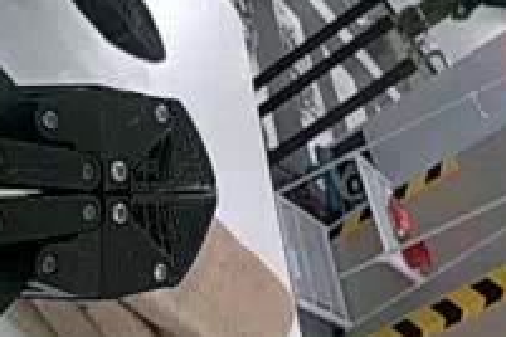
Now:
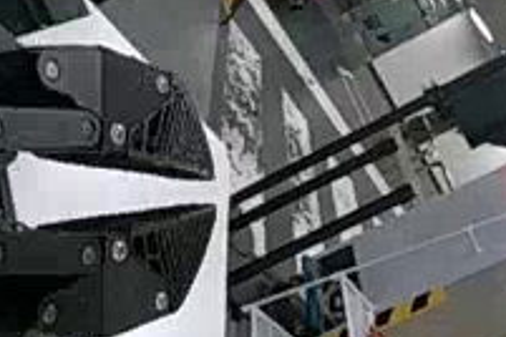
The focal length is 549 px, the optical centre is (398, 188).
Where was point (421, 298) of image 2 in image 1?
[434, 169]
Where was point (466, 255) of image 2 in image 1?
[474, 121]
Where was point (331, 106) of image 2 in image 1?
[320, 3]
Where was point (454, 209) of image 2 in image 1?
[454, 81]
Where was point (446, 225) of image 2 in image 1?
[450, 95]
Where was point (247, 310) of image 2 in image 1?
hidden
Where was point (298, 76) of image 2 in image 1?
out of view
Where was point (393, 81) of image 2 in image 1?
out of view
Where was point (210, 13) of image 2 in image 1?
out of view
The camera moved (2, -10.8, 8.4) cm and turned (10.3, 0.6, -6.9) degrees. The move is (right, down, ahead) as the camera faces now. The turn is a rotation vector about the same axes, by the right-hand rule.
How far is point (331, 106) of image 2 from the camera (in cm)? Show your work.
Match in image 1: (320, 3)
Lens distortion: small
Without the rotation = (320, 3) rotated by (-10.3, -0.6, 6.9) degrees = (334, 99)
Parallax in y = 99 - 106 = -7 px, too small to triangulate
Depth by eye ~ 616.9 cm
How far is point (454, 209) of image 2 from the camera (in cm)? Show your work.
Match in image 1: (454, 81)
Lens distortion: small
Without the rotation = (454, 81) rotated by (-10.3, -0.6, 6.9) degrees = (454, 188)
Parallax in y = 188 - 209 = -21 px
Pixels from centre = 188 - 188 = 0 px
Depth = (focal length * move down - pixels from centre * move ahead) / parallax = (549 * (-10.8) - 0 * 8.4) / (-21) = (-5929.2 - 0) / (-21) = -5929.2 / (-21) = 282.3 cm
